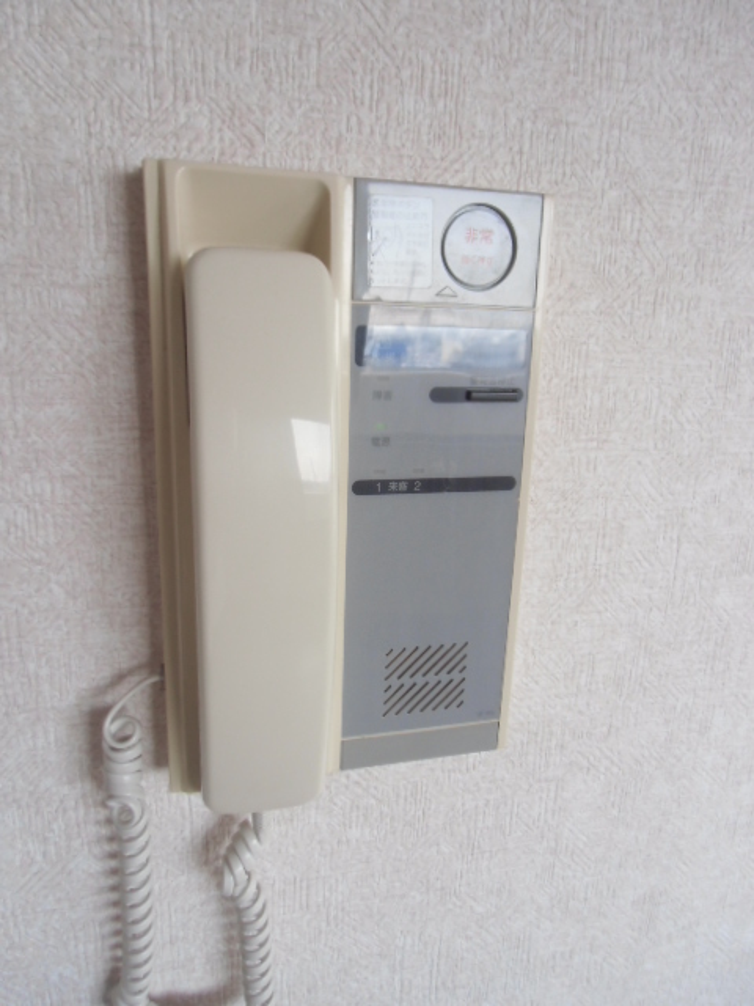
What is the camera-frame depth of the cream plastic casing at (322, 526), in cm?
25.0
